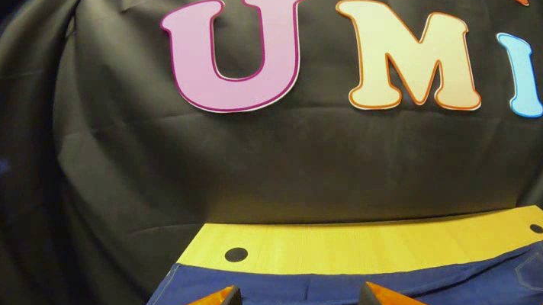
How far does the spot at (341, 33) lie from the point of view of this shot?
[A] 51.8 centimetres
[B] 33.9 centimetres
B

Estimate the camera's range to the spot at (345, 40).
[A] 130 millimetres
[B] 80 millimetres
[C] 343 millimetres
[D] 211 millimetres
C

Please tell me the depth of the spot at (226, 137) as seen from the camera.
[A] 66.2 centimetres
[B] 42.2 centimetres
B

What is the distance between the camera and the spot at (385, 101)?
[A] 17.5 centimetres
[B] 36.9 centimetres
B

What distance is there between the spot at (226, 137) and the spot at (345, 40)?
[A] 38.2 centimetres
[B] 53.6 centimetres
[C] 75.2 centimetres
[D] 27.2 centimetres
D

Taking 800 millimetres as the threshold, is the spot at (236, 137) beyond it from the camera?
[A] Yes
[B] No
B

